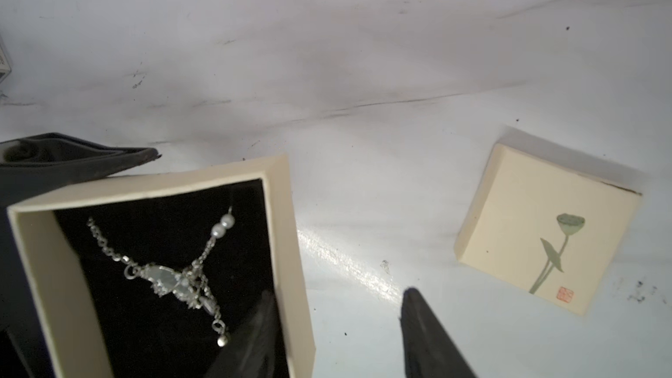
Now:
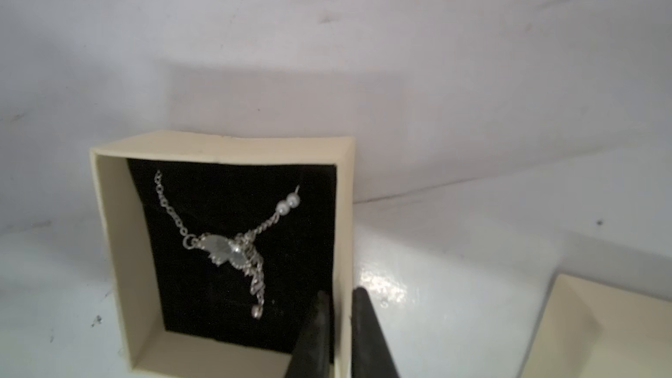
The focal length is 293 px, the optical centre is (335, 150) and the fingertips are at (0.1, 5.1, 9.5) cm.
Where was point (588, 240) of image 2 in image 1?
[511, 128]
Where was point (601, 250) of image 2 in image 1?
[520, 135]
